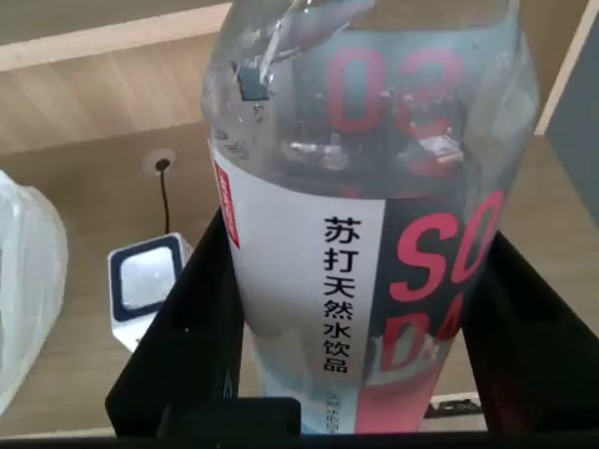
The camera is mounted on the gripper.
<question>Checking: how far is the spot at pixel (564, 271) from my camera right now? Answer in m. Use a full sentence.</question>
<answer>Relative to the camera, the spot at pixel (564, 271) sits at a depth of 0.459 metres.</answer>
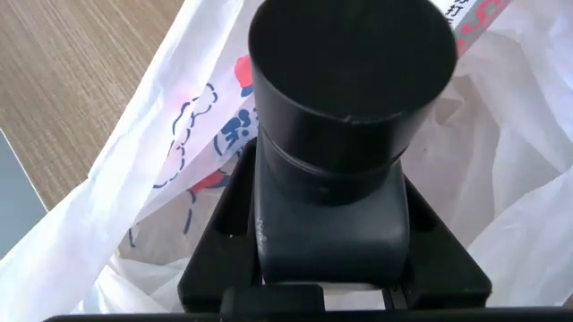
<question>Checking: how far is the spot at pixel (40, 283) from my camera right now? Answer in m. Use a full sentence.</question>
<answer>Relative to the camera, the spot at pixel (40, 283) sits at a depth of 0.098 metres.</answer>
